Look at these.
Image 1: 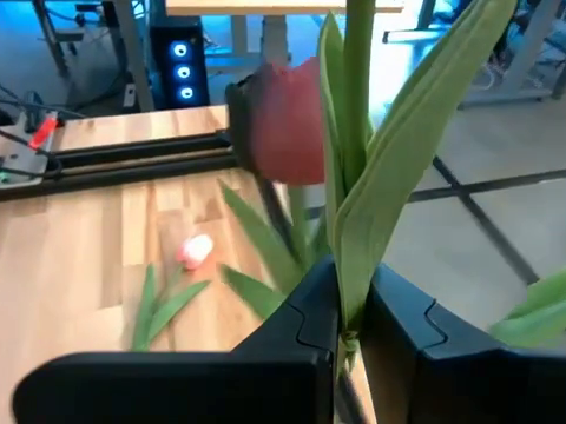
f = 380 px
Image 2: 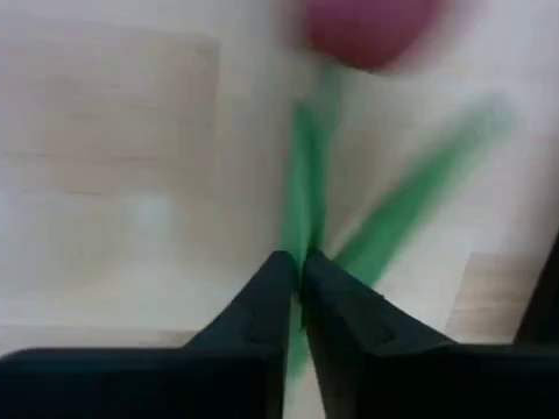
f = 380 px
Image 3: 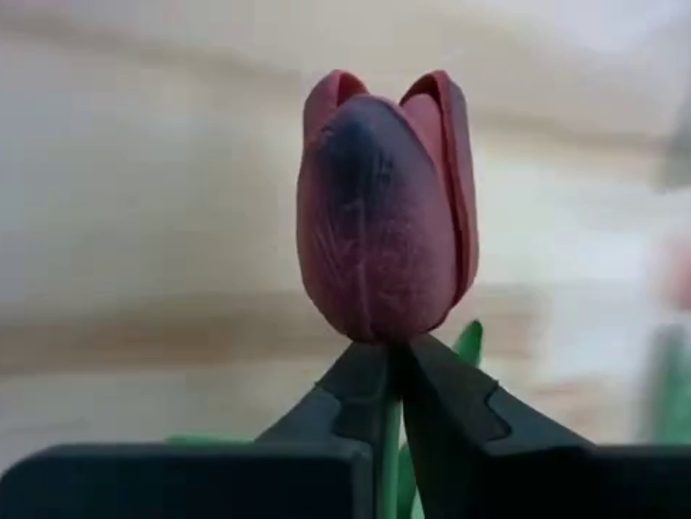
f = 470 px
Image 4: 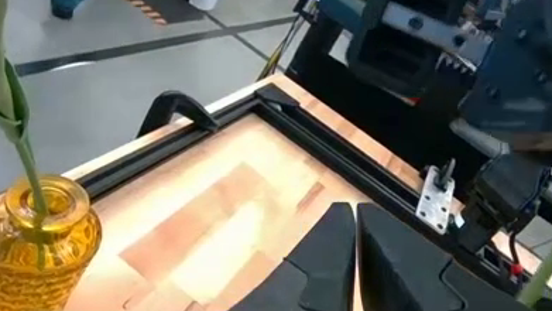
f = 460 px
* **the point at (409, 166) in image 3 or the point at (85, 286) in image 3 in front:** point at (409, 166) in image 3
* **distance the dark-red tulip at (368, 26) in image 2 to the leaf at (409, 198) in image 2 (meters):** 0.056
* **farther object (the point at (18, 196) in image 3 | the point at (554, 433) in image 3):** point at (18, 196) in image 3
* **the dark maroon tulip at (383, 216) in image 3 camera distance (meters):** 0.076
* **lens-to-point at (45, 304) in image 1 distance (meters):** 0.431
